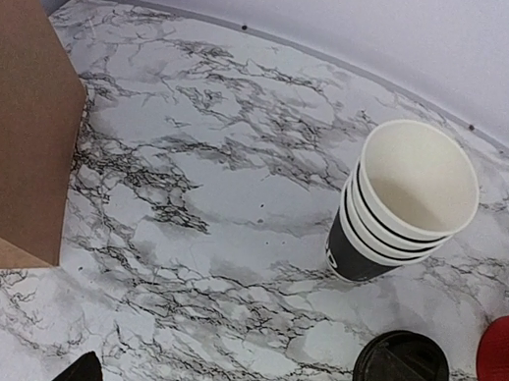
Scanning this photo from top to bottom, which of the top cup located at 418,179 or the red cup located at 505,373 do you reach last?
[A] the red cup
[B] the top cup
[A] the red cup
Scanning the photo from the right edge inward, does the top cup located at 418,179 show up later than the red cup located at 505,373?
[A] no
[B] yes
[B] yes
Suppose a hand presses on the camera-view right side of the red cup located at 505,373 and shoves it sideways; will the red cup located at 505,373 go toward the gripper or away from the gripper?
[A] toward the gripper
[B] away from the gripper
[A] toward the gripper
